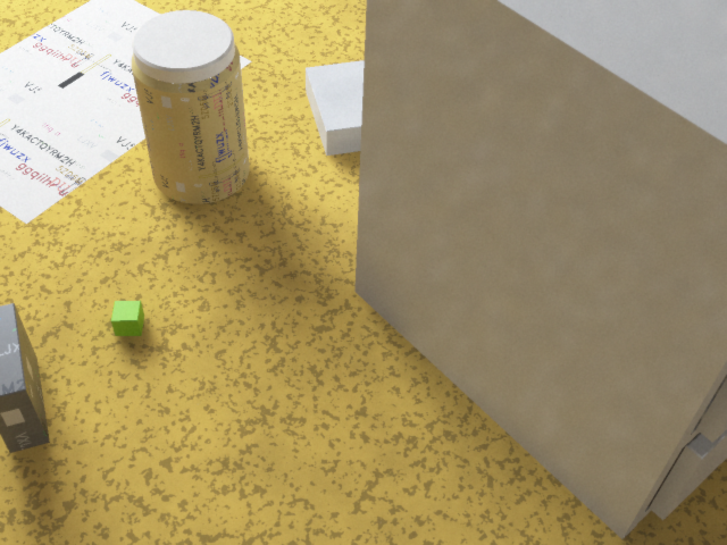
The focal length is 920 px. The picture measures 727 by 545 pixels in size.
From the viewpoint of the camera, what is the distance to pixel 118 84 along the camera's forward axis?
36.78 inches

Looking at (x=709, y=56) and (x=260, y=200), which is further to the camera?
(x=260, y=200)

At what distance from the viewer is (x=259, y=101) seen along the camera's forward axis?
92.4cm

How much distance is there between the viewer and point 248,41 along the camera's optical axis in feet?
3.24

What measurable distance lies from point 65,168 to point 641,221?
1.875 ft

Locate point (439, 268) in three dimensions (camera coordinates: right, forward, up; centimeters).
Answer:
(5.3, 64.7, 0.3)

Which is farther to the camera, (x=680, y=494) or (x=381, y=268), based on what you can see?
(x=381, y=268)

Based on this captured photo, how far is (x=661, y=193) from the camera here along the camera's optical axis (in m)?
0.45

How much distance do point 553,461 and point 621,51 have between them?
320mm

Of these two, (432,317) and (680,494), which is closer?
(680,494)

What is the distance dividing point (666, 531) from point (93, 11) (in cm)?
78.2

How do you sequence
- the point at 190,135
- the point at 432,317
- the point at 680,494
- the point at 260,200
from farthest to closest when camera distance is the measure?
the point at 260,200
the point at 190,135
the point at 432,317
the point at 680,494

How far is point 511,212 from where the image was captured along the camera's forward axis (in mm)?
550

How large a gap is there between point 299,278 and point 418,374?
0.444 ft

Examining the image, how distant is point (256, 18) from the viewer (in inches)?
39.95

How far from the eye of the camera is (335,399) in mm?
703

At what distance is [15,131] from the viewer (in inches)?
34.82

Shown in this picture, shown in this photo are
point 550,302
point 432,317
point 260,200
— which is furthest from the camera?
point 260,200

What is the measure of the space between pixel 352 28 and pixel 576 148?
579 millimetres

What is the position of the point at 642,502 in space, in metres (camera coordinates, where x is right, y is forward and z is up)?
(0.180, 0.595, -0.148)

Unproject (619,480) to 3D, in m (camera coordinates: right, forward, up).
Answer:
(0.167, 0.603, -0.136)

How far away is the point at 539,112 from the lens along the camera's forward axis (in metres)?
0.49

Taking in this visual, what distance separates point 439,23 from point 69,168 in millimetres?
464
